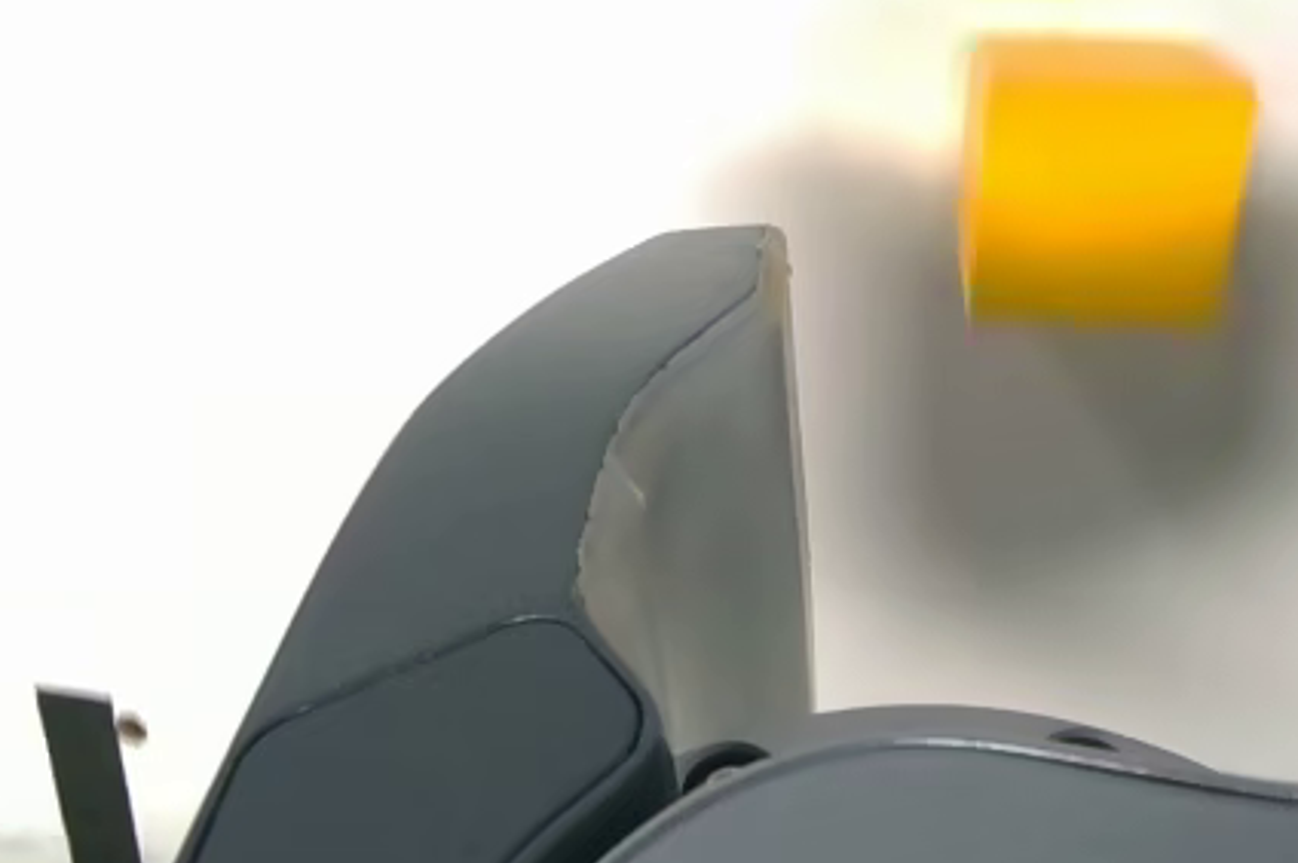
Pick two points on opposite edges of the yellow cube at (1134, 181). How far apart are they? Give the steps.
Physical span ≈ 4.3 cm
Edges: (962, 175), (1244, 185)
Span in pixels = √((1244 - 962)² + (185 - 175)²) = 282 px
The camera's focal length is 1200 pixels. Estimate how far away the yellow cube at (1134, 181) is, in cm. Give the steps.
Distance = focal length · physical span / span in pixels = 1200 · 4.3 / 282 = 18.3 cm
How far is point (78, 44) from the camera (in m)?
0.230
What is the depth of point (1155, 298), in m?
0.191
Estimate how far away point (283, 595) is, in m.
0.280
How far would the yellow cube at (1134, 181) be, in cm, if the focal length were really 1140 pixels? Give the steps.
Distance = focal length · physical span / span in pixels = 1140 · 4.3 / 282 = 17.4 cm
